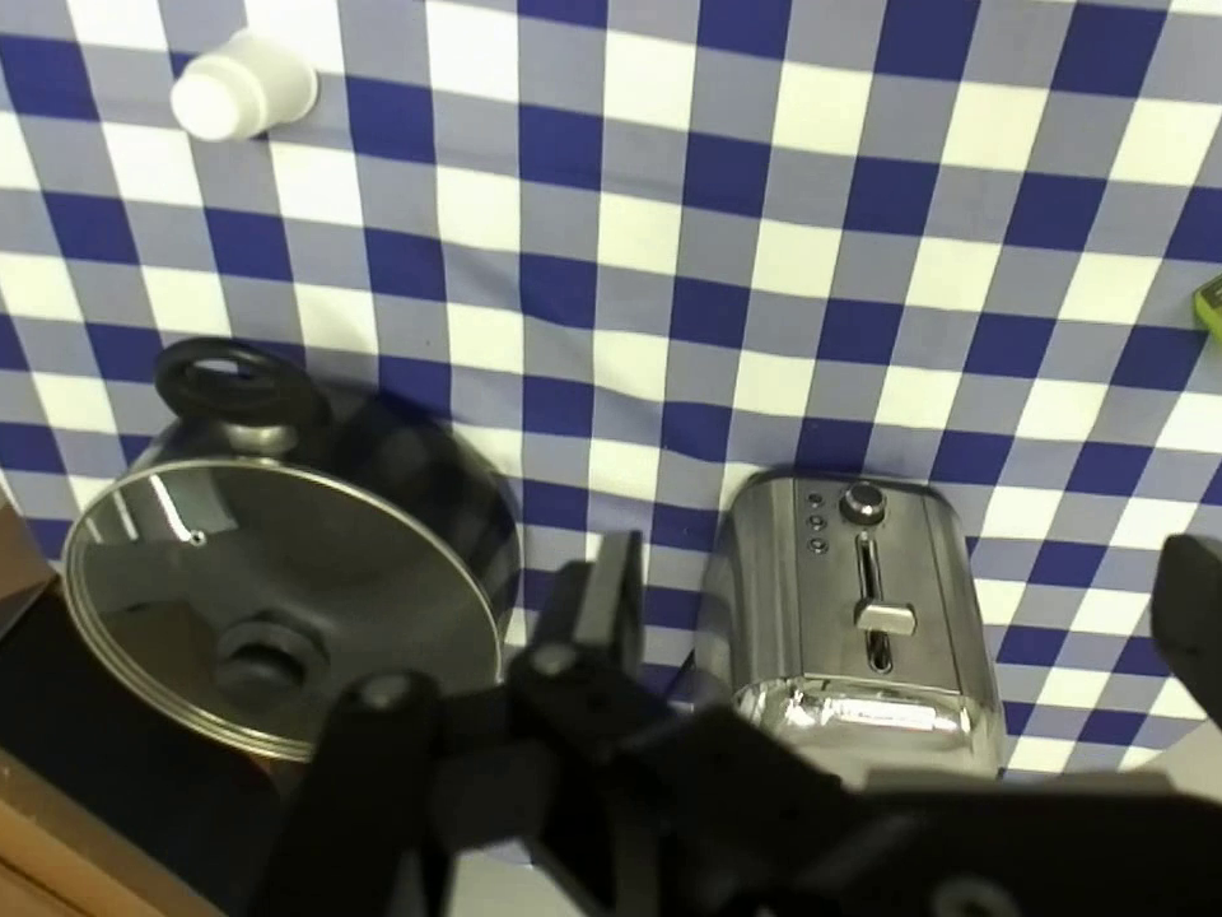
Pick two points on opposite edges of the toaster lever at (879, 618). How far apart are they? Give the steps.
True span ≈ 3.1 cm
Edge pixels: (854, 616), (916, 621)
Apparent span = √((916 − 854)² + (621 − 616)²) = 62 px
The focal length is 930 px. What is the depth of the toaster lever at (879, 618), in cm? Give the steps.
Depth = focal length × true span / apparent span = 930 × 3.1 / 62 = 46.5 cm
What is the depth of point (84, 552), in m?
0.524
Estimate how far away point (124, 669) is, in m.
0.565
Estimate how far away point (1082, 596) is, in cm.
64.4
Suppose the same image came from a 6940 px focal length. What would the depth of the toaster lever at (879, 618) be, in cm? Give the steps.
Depth = focal length × true span / apparent span = 6940 × 3.1 / 62 = 347.0 cm
